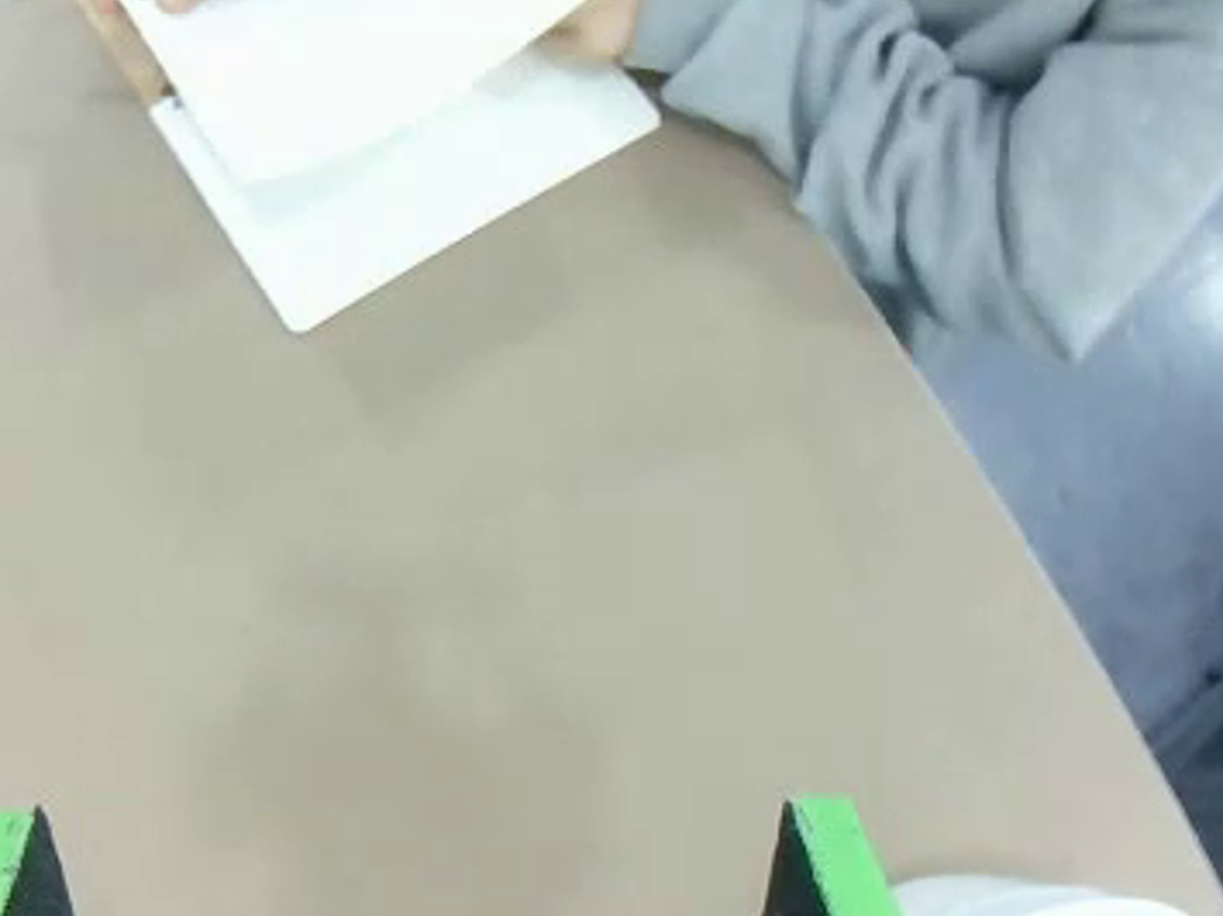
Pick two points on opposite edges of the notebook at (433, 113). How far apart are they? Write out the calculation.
True size ≈ 22.0 cm
Opposite edges: (183, 167), (621, 73)
Size in pixels = √((621 - 183)² + (167 - 73)²) = 448 px
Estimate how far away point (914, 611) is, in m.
0.56
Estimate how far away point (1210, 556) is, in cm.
156.1
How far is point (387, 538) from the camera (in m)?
0.55
